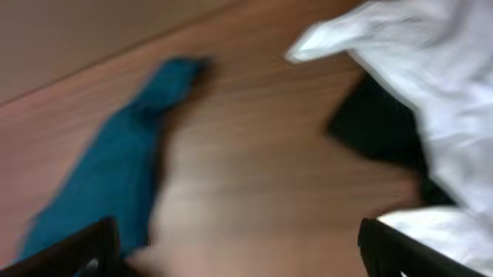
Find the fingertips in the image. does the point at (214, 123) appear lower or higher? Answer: Higher.
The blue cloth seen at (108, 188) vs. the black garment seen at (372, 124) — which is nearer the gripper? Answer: The black garment.
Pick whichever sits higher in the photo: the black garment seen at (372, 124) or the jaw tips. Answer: The black garment seen at (372, 124).
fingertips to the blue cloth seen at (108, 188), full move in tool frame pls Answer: Left by 18.7 cm, down by 13.4 cm, forward by 20.9 cm.
